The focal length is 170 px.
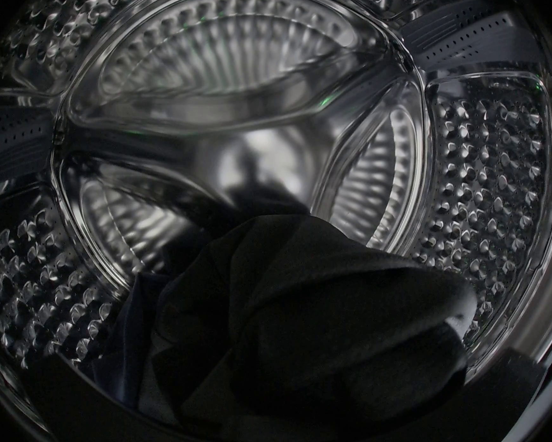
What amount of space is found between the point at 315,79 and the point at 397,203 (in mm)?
223

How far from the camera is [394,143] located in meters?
0.184

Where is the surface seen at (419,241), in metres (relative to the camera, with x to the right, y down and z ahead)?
(0.231, 0.033, 0.212)

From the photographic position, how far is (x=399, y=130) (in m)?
0.179

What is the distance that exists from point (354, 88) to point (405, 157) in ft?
0.508

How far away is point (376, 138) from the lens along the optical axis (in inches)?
6.29

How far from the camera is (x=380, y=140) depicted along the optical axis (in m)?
0.166

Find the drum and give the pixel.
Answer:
(482,170)

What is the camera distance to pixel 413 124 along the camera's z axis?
17.3cm

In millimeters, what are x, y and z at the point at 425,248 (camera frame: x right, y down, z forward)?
(232, 43, 199)

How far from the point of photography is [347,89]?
0.391ft

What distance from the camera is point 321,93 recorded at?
0.115 m

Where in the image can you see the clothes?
[329, 310]

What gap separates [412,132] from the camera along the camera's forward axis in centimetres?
18.1

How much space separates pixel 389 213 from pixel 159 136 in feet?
1.008
